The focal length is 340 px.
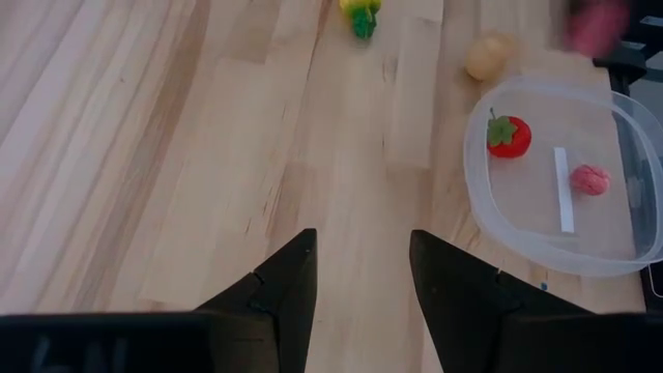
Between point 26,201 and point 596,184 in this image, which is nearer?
point 26,201

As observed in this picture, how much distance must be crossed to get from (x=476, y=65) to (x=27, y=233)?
0.443 metres

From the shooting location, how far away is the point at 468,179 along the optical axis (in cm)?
29.8

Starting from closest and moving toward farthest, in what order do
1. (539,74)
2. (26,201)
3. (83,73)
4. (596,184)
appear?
(26,201) → (596,184) → (83,73) → (539,74)

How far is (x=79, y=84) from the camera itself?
12.97 inches

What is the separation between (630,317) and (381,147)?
0.985 feet

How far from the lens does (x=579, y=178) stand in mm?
318

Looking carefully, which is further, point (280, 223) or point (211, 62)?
point (211, 62)

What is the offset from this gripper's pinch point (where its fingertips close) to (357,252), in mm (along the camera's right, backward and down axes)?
(11, -184, 36)

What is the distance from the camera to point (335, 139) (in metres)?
0.330

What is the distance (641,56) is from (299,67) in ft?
1.316

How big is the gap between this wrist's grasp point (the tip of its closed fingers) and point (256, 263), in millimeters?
195

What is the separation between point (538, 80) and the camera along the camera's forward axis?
0.336m

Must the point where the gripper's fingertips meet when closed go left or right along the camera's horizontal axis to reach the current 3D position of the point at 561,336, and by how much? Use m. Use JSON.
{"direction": "right", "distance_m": 0.021}

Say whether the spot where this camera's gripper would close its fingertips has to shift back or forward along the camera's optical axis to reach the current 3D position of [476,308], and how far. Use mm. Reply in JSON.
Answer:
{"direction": "back", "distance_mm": 43}

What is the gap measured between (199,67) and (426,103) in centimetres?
24.0

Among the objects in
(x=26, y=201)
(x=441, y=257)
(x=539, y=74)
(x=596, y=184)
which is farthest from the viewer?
(x=539, y=74)

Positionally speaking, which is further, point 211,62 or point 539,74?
point 539,74

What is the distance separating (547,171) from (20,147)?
0.503 m

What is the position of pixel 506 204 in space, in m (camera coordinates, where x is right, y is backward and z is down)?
(0.164, -0.319, 0.014)

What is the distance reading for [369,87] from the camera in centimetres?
35.5

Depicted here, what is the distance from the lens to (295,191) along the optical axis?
0.309 m

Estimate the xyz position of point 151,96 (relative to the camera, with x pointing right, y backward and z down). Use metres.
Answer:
(-0.181, -0.331, -0.092)

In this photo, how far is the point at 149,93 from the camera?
33.2 centimetres

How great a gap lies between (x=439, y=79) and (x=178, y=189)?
290 millimetres

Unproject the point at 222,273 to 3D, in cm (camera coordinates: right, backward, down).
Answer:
(-9.3, -27.9, 6.9)

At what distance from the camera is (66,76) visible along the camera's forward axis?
33.2 cm
